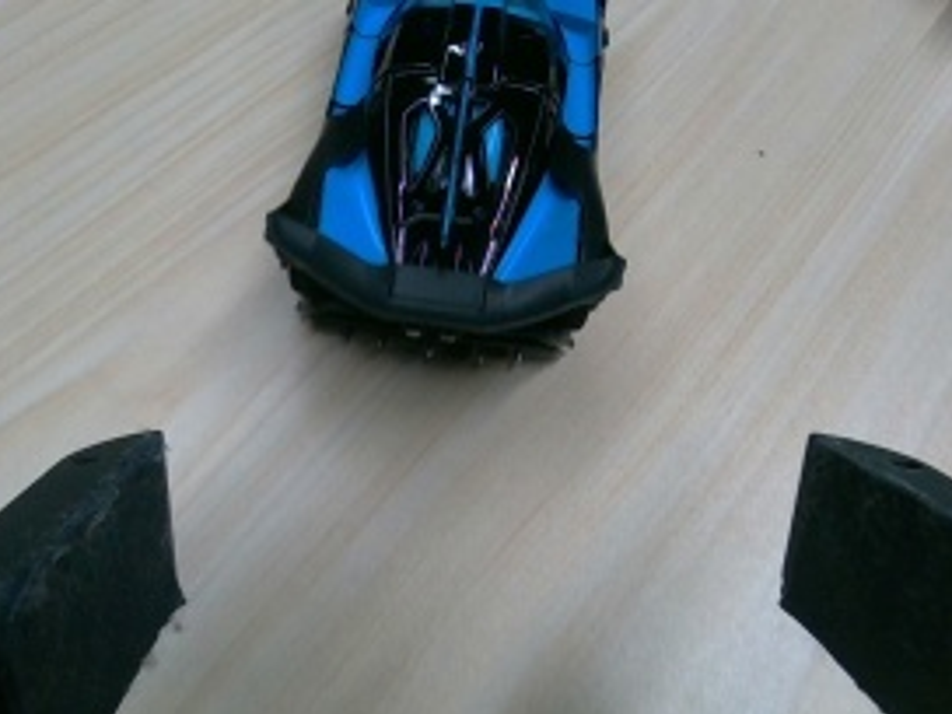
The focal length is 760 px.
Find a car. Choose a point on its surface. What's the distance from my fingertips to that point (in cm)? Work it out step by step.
Where the fingertips would meet: pixel (477, 470), depth ≈ 11.4 cm
Car: pixel (446, 253), depth ≈ 15.0 cm
Ahead = object depth − fingertip depth = 15.0 − 11.4 = 3.6 cm
Right of the fingertips ≈ -0.3 cm
Down from the fingertips ≈ -4.0 cm
Distance = √(ahead² + right² + down²) = √(3.6² + (-0.3)² + (-4.0)²) = 5.4 cm
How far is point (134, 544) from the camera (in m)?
0.084
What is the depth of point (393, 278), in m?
0.142
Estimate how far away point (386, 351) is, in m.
0.172
